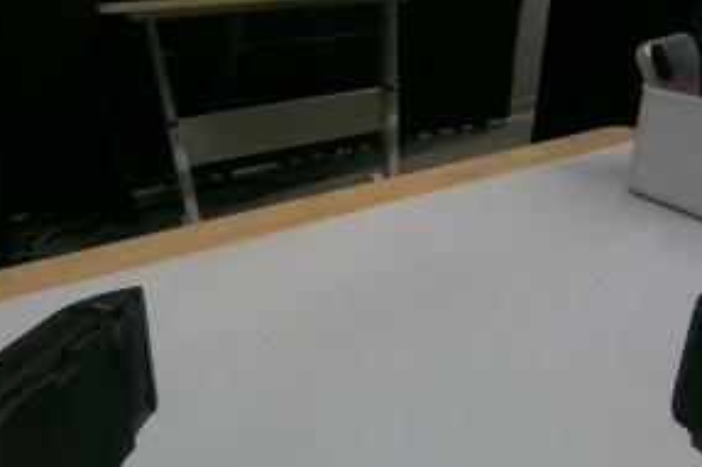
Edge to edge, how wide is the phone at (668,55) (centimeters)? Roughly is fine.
Probably around 5cm.

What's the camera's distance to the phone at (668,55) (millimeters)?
447mm or so.

